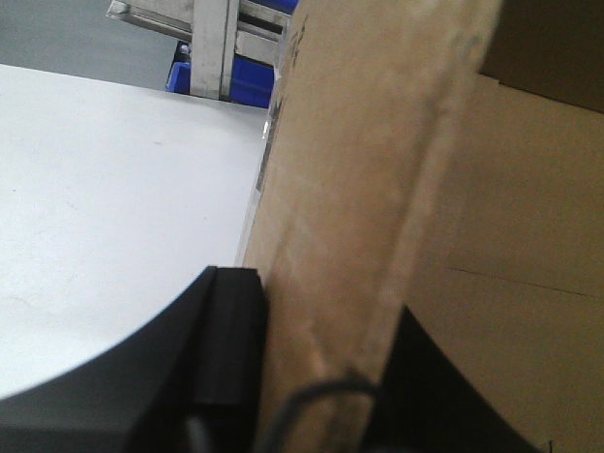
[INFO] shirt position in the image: No shirt in this image.
[INFO] the point at column 437, row 286 distance from lens: 34.4 centimetres.
[INFO] box (x, y): column 361, row 168
